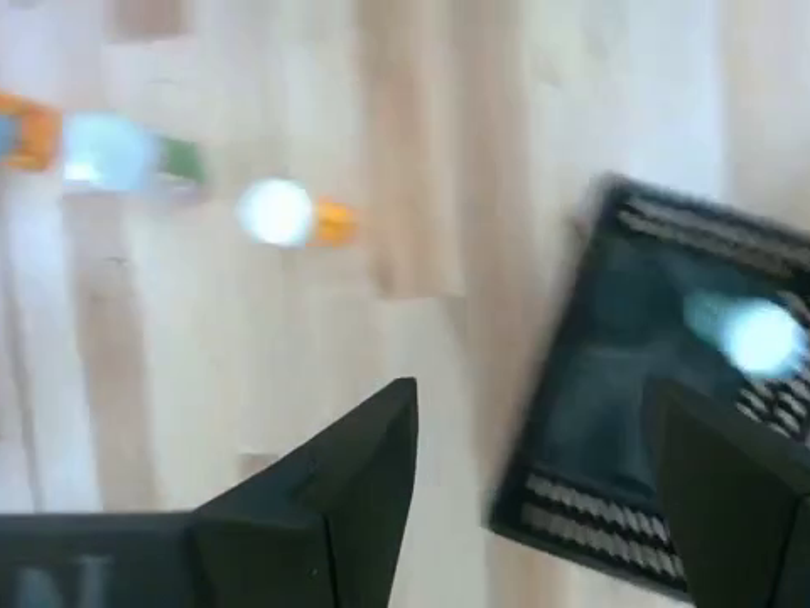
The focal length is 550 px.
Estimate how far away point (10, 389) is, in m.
0.31
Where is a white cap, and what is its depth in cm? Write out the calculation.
Pixel: (277, 213)
Opposite edges: (276, 179), (276, 244)
Span in pixels = 244 - 179 = 65 px
Physical span ~ 2.6 cm
Depth = focal length * physical span / span in pixels = 550 * 2.6 / 65 = 22.0 cm
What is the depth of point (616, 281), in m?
0.26
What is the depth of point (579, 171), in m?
0.26
